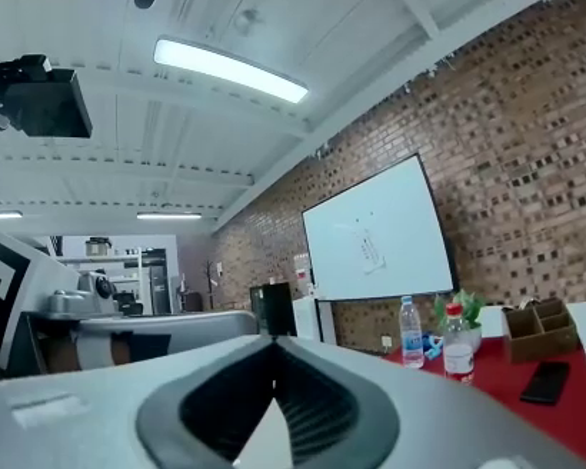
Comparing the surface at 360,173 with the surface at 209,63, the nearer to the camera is the surface at 209,63.
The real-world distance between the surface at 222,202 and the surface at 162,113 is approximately 2.8 m.
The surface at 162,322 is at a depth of 0.1 m.
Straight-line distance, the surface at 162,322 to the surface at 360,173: 2.2 m.
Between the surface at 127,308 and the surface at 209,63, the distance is 2.8 m.
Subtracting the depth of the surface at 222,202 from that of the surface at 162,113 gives -2.7 m.
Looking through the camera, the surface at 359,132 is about 2.0 m away.
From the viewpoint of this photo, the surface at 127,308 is 2.2 m away.
